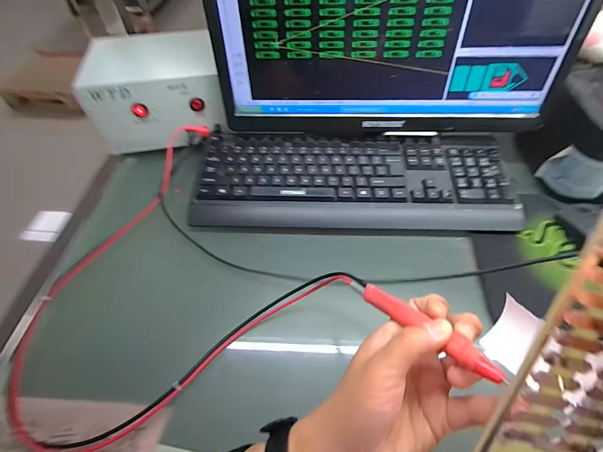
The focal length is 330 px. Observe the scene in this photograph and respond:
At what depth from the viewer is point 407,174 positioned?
459 millimetres

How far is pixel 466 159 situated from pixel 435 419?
370 mm

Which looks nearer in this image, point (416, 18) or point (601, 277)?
point (601, 277)

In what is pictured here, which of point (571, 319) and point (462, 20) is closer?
point (571, 319)

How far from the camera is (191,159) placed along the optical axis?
496 mm

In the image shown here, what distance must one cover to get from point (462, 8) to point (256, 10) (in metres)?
0.23

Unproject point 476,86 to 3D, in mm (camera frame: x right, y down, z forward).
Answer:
(228, -180, 425)

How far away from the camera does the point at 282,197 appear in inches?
17.42

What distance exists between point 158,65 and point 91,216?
33.5cm

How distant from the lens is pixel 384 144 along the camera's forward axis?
48.9 centimetres

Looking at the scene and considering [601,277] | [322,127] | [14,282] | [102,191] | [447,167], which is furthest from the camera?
[322,127]

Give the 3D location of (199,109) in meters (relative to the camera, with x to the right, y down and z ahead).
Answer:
(-0.154, -0.177, 0.510)

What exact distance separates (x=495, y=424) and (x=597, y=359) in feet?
0.20

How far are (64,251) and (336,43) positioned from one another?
0.43 meters

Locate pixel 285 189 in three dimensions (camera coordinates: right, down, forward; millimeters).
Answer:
(-21, -49, 449)

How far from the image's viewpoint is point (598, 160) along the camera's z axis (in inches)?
15.71

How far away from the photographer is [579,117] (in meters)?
0.41

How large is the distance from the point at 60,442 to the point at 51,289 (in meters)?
0.17

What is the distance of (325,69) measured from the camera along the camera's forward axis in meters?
0.79

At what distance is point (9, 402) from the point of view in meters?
0.30

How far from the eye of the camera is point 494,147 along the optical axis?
1.558ft

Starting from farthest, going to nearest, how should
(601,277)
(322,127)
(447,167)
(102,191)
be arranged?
(322,127)
(102,191)
(447,167)
(601,277)

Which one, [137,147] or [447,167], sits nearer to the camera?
[447,167]
